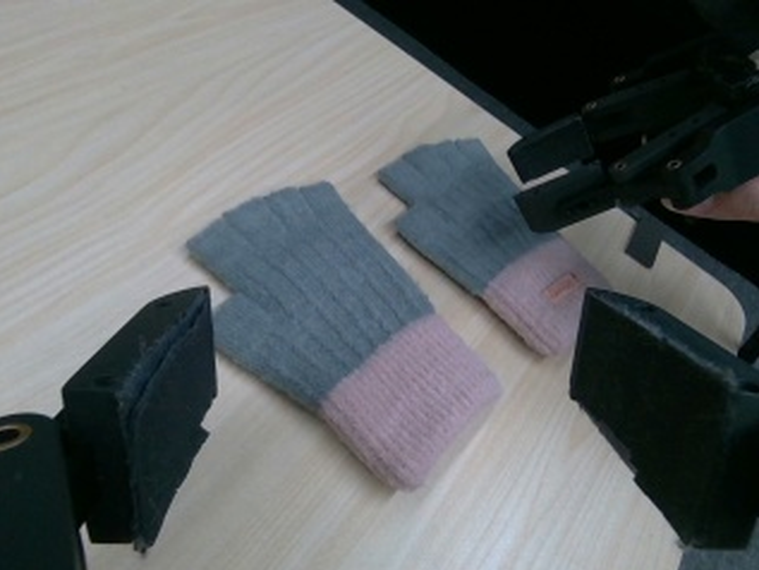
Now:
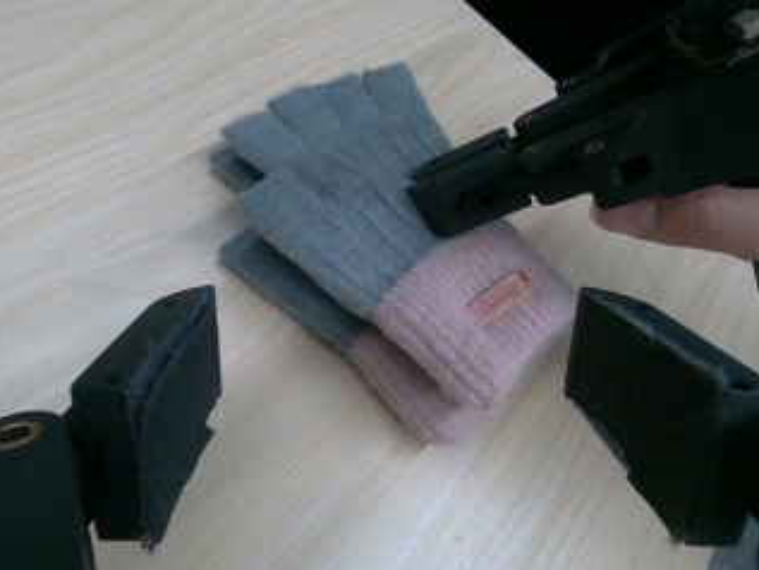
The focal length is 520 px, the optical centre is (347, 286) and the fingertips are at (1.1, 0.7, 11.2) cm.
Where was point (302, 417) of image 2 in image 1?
[281, 475]
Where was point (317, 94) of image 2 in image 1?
[265, 205]
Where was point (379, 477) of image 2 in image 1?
[352, 524]
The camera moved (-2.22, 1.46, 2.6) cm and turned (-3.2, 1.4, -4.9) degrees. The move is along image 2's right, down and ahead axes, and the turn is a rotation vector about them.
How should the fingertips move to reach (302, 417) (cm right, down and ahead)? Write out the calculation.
Match in image 1: (281, 475)
Lens distortion: small
Without the rotation = (281, 475) rotated by (3.2, -1.4, 4.9) degrees = (255, 437)
Disparity in x = 255 − 302 = -47 px
Pixels from centre = 255 − 347 = -92 px
Depth = (focal length × move right − pixels from centre × move ahead) ÷ disparity = (520 × (-2.22) − (-92) × 2.6) ÷ (-47) = (-1154.4 − (-239.2)) ÷ (-47) = -915.2 ÷ (-47) = 19.5 cm
Right of the camera = (x − centre x) × depth ÷ focal length = (302 − 347) × 19.5 ÷ 520 = -1.7 cm
Down from the camera = (y − centre y) × depth ÷ focal length = (417 − 286) × 19.5 ÷ 520 = 4.9 cm
Offset = (right, down, depth) − fingertips = (-1.7, 4.9, 19.5) − (1.1, 0.7, 11.2) = (-2.8, 4.2, 8.3) cm
Would closing now pinch that exact spot? no
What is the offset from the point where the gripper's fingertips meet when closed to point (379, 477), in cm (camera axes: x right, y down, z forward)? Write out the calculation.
Match in image 1: (352, 524)
Lens distortion: small
Without the rotation = (352, 524) rotated by (3.2, -1.4, 4.9) degrees = (321, 489)
Disparity in x = 321 − 379 = -58 px
Pixels from centre = 321 − 347 = -26 px
Depth = (focal length × move right − pixels from centre × move ahead) ÷ disparity = (520 × (-2.22) − (-26) × 2.6) ÷ (-58) = (-1154.4 − (-67.6)) ÷ (-58) = -1086.8 ÷ (-58) = 18.7 cm
Right of the camera = (x − centre x) × depth ÷ focal length = (379 − 347) × 18.7 ÷ 520 = 1.2 cm
Down from the camera = (y − centre y) × depth ÷ focal length = (477 − 286) × 18.7 ÷ 520 = 6.9 cm
Offset = (right, down, depth) − fingertips = (1.2, 6.9, 18.7) − (1.1, 0.7, 11.2) = (0.1, 6.2, 7.5) cm
Would closing now pinch that exact spot? no
